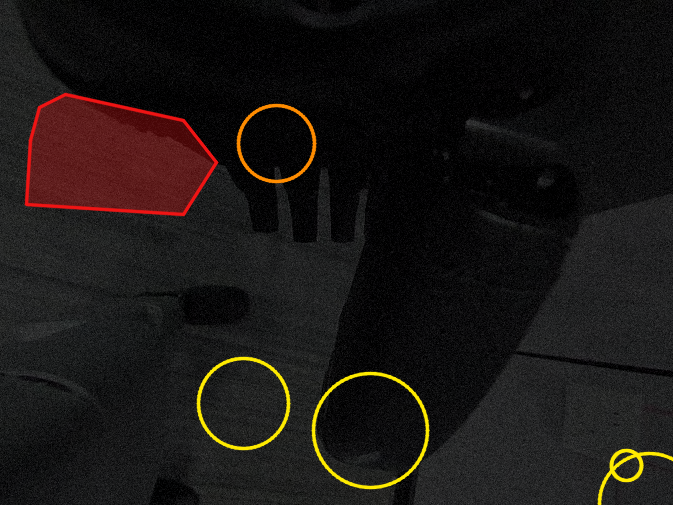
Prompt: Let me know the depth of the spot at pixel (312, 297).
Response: 65.1 centimetres

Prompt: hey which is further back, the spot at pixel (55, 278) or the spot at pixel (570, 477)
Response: the spot at pixel (55, 278)

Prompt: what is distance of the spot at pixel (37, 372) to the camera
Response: 18.7 centimetres

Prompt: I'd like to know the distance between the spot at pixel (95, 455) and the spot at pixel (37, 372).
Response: 6.1 centimetres

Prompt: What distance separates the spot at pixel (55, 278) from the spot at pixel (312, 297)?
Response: 43.1 centimetres

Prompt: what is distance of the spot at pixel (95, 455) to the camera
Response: 18.4 centimetres

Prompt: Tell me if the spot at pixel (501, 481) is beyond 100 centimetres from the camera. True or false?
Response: false

